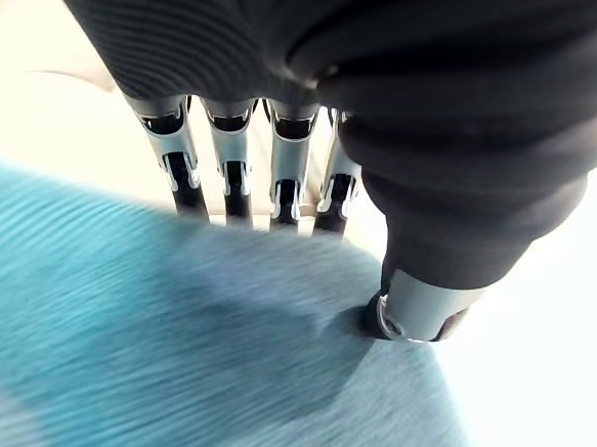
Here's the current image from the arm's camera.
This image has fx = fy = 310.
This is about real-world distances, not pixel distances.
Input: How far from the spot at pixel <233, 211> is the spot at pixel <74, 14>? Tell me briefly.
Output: The distance is about 0.113 metres.
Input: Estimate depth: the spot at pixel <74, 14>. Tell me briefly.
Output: Somewhere near 0.068 metres.
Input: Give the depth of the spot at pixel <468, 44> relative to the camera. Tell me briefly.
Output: Depth: 0.047 metres.
